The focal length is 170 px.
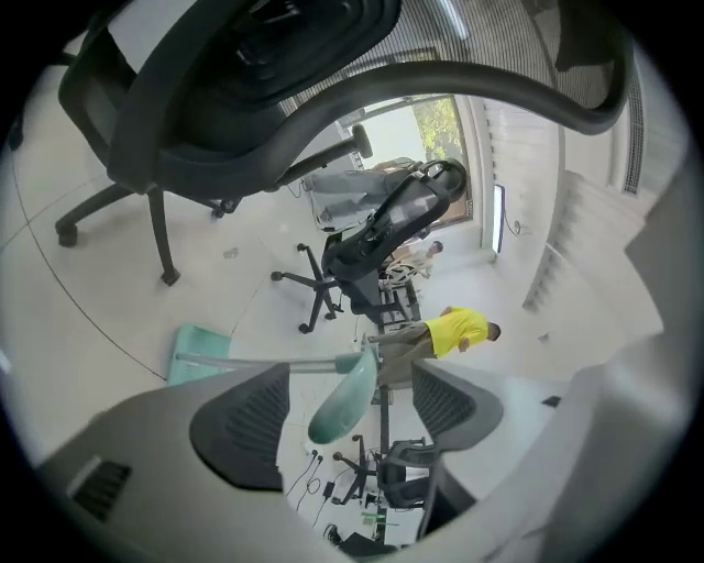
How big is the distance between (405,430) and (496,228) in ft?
16.674

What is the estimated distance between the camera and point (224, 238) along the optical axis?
1.012 m

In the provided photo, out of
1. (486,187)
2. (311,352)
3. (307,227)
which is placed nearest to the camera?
(311,352)

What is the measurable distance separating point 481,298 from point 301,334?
15.842 feet

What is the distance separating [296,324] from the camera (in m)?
1.503

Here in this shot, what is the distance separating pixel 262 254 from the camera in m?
1.333

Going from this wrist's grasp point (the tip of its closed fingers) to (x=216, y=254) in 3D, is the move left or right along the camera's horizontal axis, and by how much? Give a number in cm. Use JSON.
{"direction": "left", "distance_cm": 94.4}

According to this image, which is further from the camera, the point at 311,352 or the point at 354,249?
the point at 311,352

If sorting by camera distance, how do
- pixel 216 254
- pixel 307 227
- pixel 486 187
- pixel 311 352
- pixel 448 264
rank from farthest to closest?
pixel 448 264 > pixel 486 187 > pixel 307 227 > pixel 311 352 > pixel 216 254

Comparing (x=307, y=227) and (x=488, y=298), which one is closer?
(x=307, y=227)

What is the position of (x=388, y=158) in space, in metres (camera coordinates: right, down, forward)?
(0.925, -3.284, 3.879)

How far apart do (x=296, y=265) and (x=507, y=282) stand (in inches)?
222.89

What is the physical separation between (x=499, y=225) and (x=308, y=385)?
15.308 feet

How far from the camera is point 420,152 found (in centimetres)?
366.4

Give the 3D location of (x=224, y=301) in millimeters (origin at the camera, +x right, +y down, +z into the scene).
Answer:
(-844, 145, 915)

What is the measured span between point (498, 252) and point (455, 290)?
165.2cm

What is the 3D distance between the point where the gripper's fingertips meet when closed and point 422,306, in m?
5.050

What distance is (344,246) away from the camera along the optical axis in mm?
1129

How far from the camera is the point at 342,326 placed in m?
2.462

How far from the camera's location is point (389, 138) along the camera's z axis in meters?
3.483

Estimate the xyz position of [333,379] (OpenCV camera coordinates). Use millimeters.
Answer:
(-241, 1161, 1738)

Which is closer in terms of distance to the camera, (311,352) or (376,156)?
(311,352)

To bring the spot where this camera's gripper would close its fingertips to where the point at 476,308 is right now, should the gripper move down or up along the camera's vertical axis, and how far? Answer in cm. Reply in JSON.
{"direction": "down", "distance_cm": 74.1}

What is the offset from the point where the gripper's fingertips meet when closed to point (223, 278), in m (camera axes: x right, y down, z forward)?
(-0.887, -0.059, 0.838)

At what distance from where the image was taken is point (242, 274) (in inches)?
43.27

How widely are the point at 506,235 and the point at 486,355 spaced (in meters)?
3.273

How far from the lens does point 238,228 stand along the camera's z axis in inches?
44.96
